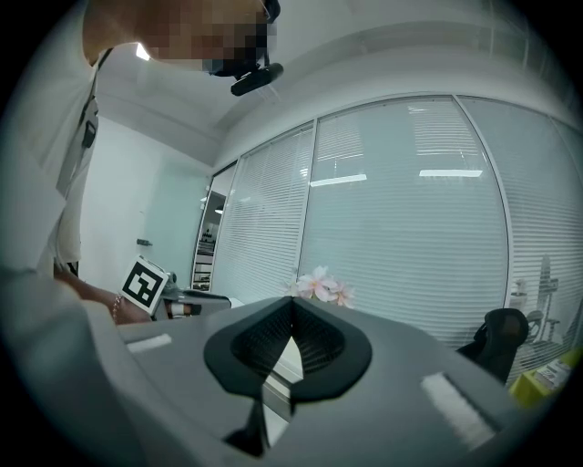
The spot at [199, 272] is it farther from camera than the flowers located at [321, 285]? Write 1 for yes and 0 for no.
1
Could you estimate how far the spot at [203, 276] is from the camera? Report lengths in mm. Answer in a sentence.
The spot at [203, 276] has a depth from the camera of 2453 mm.
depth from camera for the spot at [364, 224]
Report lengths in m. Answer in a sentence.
The depth of the spot at [364, 224] is 0.627 m.
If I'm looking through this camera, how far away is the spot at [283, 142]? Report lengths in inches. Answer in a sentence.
In this image, the depth of the spot at [283, 142] is roughly 46.3 in.
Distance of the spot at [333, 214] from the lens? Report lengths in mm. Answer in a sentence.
The distance between the lens and the spot at [333, 214] is 733 mm.
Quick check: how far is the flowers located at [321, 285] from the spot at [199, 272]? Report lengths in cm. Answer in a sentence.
The vector from the flowers located at [321, 285] to the spot at [199, 272] has a length of 297.9 cm.
